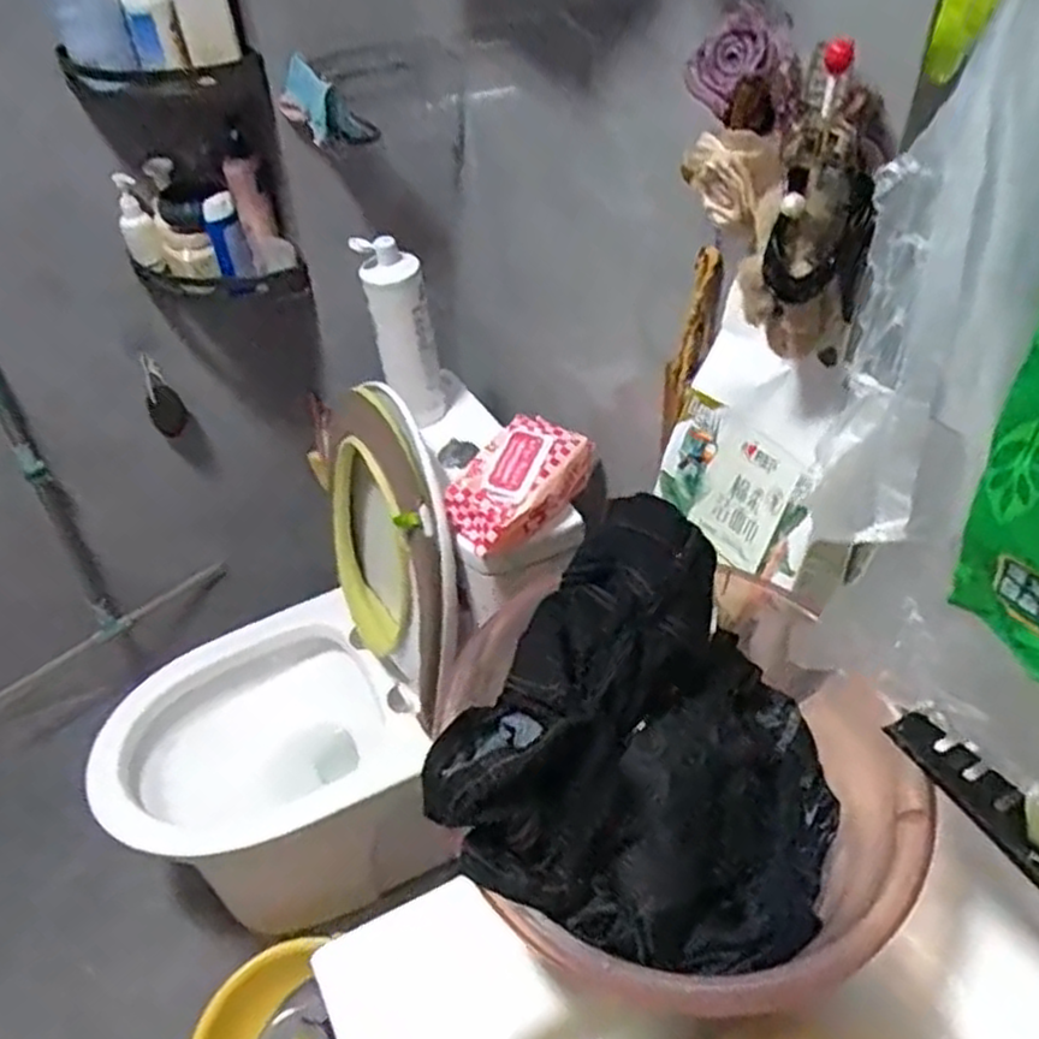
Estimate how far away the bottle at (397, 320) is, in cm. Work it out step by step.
Endpoints: (377, 236), (429, 425)
Physical span ~ 25.0 cm
Span in pixels = sqrt((429 - 377)**2 + (425 - 236)**2) = 196 px
Focal length ~ 840 px
Distance from the camera = focal length * physical span / span in pixels = 840 * 25.0 / 196 = 107.1 cm
